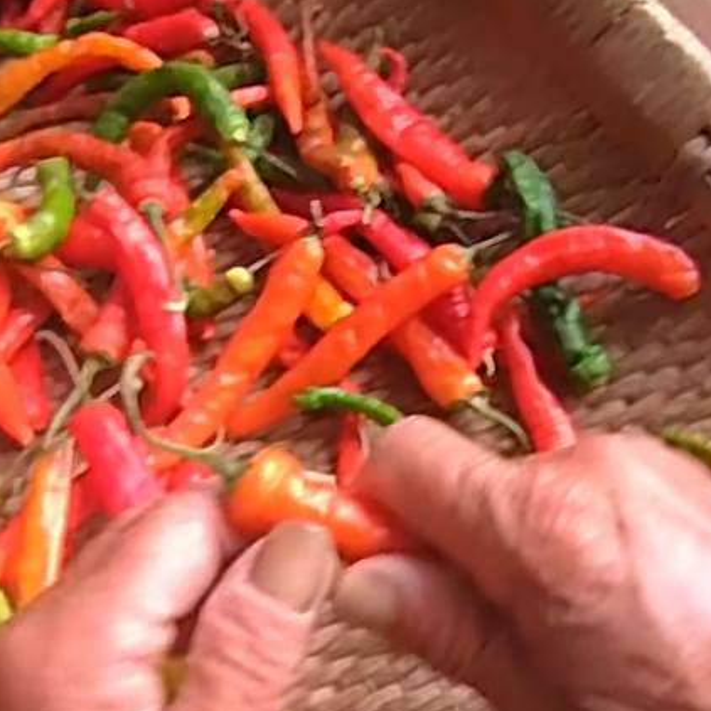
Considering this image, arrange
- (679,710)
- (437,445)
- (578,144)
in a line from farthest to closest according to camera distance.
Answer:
1. (578,144)
2. (437,445)
3. (679,710)

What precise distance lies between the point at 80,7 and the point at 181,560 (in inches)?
14.52

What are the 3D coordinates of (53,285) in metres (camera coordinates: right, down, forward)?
(-0.107, -0.025, 0.370)

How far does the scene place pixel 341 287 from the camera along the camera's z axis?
365 millimetres

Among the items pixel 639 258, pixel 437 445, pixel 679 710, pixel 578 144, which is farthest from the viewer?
pixel 578 144

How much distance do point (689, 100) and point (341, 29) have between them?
0.583 ft

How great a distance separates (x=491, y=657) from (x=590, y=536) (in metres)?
0.03

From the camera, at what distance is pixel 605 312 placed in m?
0.35

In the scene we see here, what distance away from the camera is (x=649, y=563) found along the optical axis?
0.19 m

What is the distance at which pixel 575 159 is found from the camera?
36.2 centimetres

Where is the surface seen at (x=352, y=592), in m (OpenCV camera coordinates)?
(0.000, 0.048, 0.209)

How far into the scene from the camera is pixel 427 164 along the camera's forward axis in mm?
376

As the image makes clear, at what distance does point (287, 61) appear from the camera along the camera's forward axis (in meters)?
0.42

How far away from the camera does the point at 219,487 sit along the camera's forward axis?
0.22 meters

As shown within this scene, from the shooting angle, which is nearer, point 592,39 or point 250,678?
point 250,678

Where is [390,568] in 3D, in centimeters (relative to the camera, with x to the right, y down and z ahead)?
(0.7, 4.4, 21.0)

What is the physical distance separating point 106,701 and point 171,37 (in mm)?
324

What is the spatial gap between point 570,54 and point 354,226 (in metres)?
0.10

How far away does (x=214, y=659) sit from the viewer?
0.20 meters

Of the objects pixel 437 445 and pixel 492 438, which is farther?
pixel 492 438

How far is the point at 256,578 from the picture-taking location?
205 mm

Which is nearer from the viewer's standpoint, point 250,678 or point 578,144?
point 250,678
